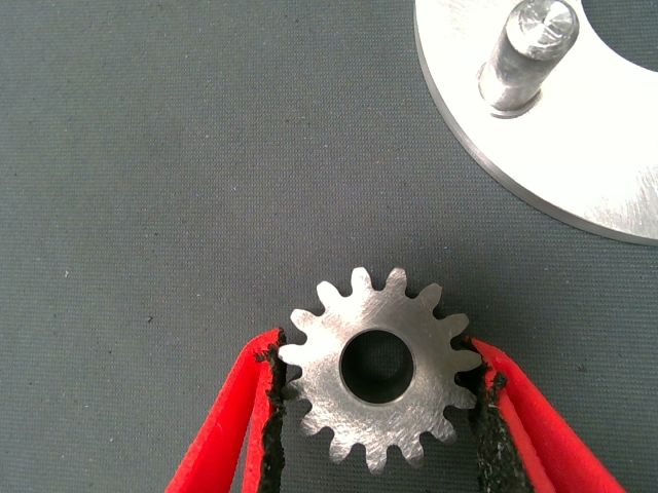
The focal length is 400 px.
What's the camera depth reading for the bright silver gear @ <427, 395>?
a. 1.7 inches
b. 3.2 inches
b
How much deeper does pixel <629, 417> sit in the image than the bare pin @ <524, 50>?
a. 0.2 inches
b. 0.8 inches
c. 0.4 inches
d. 1.7 inches
b
Find the distance between the bare pin @ <524, 50> and pixel <629, 417>.
a. 0.8 inches
b. 1.6 inches
c. 3.6 inches
c
closer to camera: pixel <312, 206> or pixel <367, 448>?
a. pixel <312, 206>
b. pixel <367, 448>
b
Straight-line distance, pixel <39, 25> to the bright silver gear @ <427, 395>?
a. 6.2 inches
b. 3.5 inches
a
Give the depth of pixel <39, 25> relative to the camera.
a. 2.7 inches
b. 9.2 inches
c. 1.4 inches
d. 5.0 inches
d
So how far away from us is pixel <597, 280> in this picture?
a. 4.0 inches
b. 7.0 inches
c. 12.3 inches
d. 21.6 inches
a
camera to pixel <123, 376> distance pls
a. 2.4 inches
b. 4.4 inches
b
